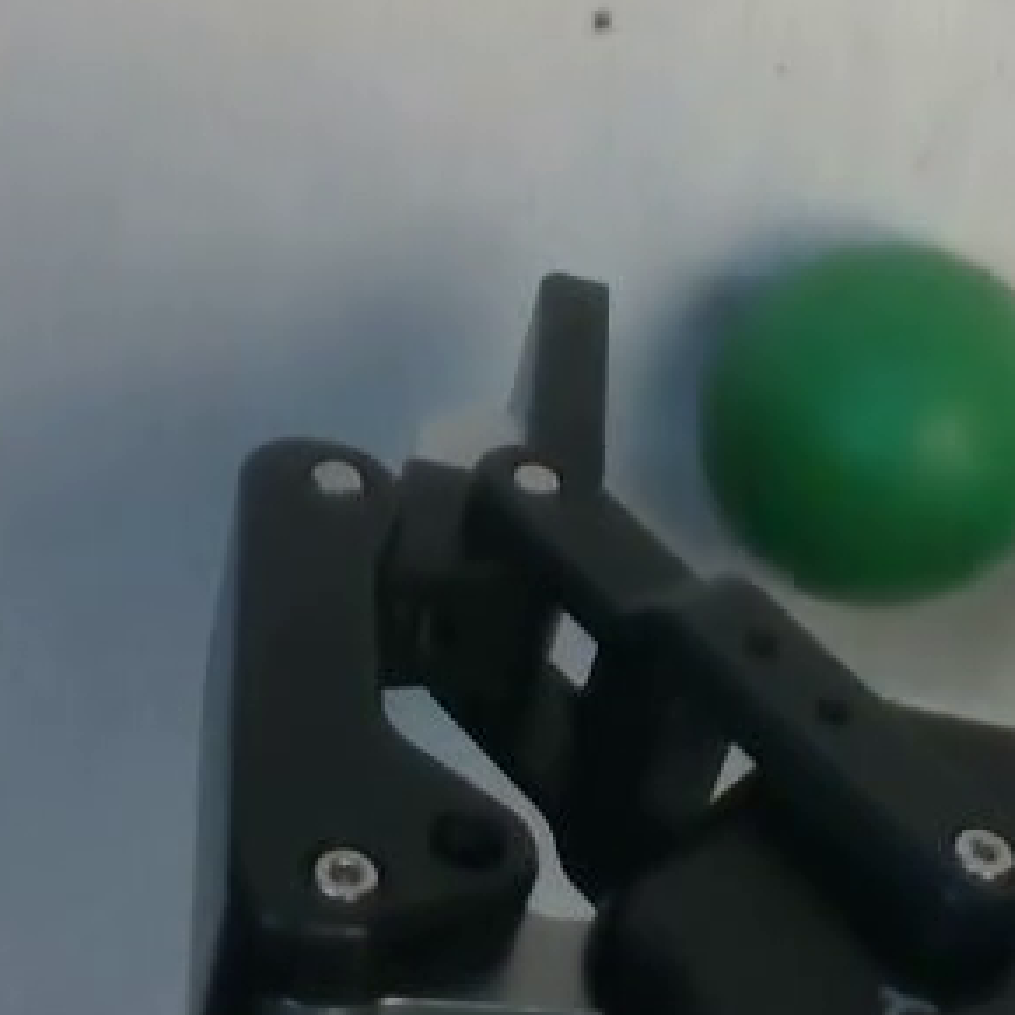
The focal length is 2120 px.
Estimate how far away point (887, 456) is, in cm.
24.0
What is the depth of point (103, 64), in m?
0.250
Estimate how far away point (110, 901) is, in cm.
32.3
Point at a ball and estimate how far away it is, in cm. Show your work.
Position in the image: (883, 418)
Opposite edges: (882, 243), (882, 600)
Size in pixels = 600 - 243 = 357 px
Real size: about 4.2 cm
Depth = focal length * real size / size in pixels = 2120 * 4.2 / 357 = 24.9 cm
